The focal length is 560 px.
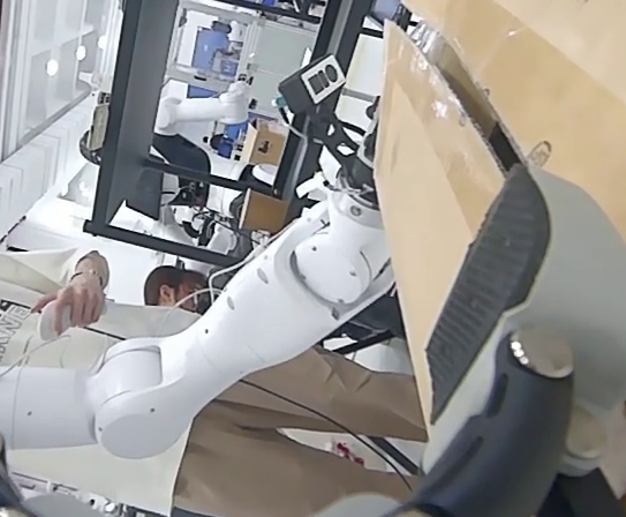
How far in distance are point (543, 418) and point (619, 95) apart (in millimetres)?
102

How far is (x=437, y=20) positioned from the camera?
294mm

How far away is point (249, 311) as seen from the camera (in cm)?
61.9

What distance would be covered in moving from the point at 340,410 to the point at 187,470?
0.269 metres

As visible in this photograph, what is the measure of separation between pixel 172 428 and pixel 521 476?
64.2 centimetres

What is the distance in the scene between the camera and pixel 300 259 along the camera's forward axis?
593 mm

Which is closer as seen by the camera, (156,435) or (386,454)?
(156,435)

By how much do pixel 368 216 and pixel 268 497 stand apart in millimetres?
636

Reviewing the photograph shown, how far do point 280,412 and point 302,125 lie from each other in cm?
61.4

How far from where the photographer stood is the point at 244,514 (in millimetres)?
997

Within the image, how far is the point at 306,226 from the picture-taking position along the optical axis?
600 millimetres

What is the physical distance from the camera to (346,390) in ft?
3.285

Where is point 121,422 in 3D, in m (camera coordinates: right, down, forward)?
(-0.210, 0.183, 0.630)

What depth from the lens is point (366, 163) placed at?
1.701 feet

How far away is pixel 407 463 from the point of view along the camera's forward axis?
1.083 m

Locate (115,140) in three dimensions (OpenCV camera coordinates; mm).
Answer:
(-300, -164, 812)

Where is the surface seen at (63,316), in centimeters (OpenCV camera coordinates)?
(-44.2, 11.7, 98.3)

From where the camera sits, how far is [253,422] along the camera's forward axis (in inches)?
40.63
